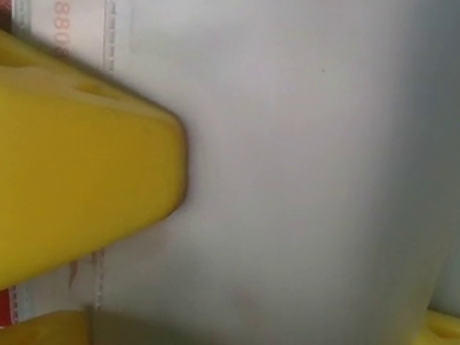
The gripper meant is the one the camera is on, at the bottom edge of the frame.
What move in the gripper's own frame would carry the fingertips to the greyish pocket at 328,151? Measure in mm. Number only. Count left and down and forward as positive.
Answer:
-12, -40, -6
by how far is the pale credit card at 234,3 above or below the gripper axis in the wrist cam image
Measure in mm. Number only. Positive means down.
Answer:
-58
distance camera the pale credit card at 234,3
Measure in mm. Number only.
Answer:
70
